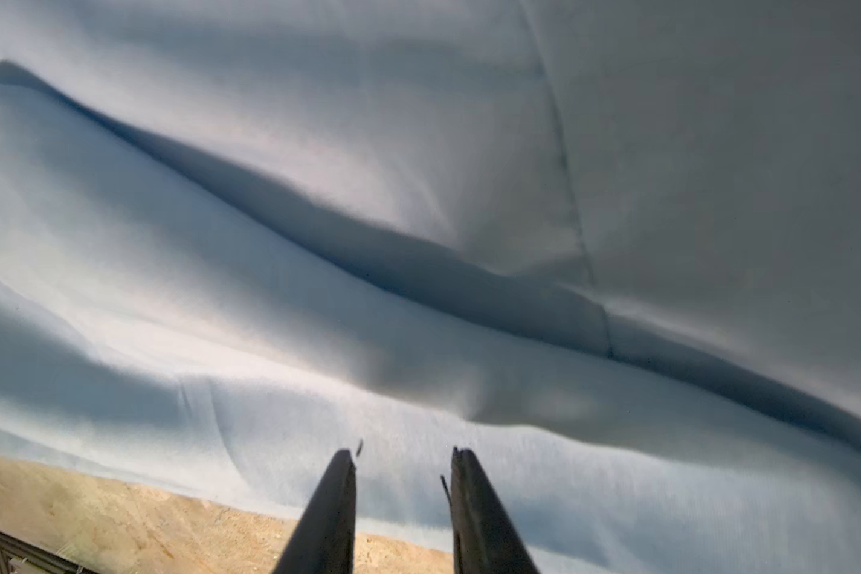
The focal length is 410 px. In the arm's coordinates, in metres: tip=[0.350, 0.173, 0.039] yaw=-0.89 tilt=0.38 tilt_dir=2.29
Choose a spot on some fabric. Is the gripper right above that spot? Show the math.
Fabric: pixel (496, 167)
Where the gripper would land: (436, 372)
Offset right in the image ≈ 0.011 m
Offset up in the image ≈ 0.061 m
Image right, in the arm's axes = (cos(yaw), sin(yaw)) = (cos(-0.89), sin(-0.89)) = (0.629, -0.777)
Image up, in the arm's axes = (-sin(yaw), cos(yaw)) = (0.777, 0.629)
Move = offset right × image right + offset up × image up = 0.011 × (0.629, -0.777) + 0.061 × (0.777, 0.629) = (0.054, 0.030) m
New position = tip + move = (0.350, 0.173) + (0.054, 0.030) = (0.404, 0.203) m
Length of the move = √(0.054² + 0.030²) = 0.062 m
Lined up (within 0.02 m)? 0.062 ≥ 0.02, so no
